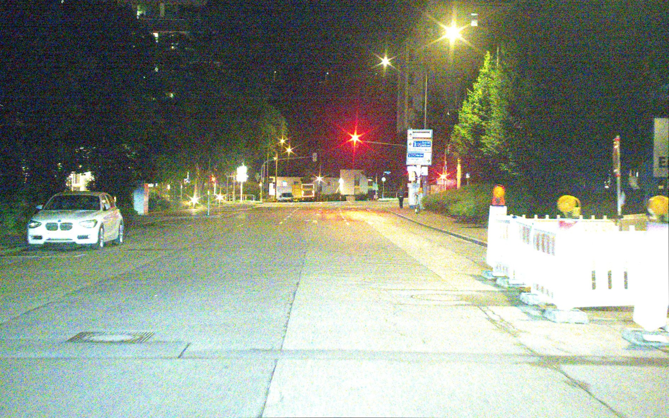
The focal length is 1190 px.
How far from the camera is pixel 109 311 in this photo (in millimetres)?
14626

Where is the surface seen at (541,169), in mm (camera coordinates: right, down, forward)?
(7195, -1189, 41056)

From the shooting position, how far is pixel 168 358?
1089cm

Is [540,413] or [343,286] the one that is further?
[343,286]

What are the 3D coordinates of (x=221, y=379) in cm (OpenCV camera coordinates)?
(-90, 141, 970)

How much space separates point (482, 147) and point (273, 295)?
3377cm

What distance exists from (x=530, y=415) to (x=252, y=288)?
10414 millimetres

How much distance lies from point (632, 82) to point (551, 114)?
10.3 feet

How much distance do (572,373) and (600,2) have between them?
31794 mm

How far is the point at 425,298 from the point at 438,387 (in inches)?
311

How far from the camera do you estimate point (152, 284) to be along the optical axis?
735 inches

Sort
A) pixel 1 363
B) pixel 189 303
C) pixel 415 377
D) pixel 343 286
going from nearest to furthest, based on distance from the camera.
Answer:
1. pixel 415 377
2. pixel 1 363
3. pixel 189 303
4. pixel 343 286

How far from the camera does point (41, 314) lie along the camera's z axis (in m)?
14.2

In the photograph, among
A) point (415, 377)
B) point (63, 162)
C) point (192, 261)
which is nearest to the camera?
point (415, 377)

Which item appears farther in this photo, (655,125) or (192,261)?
(655,125)

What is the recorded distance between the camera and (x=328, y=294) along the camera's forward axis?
1743 centimetres

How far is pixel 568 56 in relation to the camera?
3621 cm

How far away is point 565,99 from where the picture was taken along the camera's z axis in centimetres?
3647

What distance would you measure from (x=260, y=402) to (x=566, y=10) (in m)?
34.6

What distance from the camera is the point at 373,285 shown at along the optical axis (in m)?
19.3

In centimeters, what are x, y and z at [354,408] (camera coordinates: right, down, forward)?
(16, 143, 844)

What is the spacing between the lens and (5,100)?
107 ft

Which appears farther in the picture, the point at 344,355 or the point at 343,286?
the point at 343,286
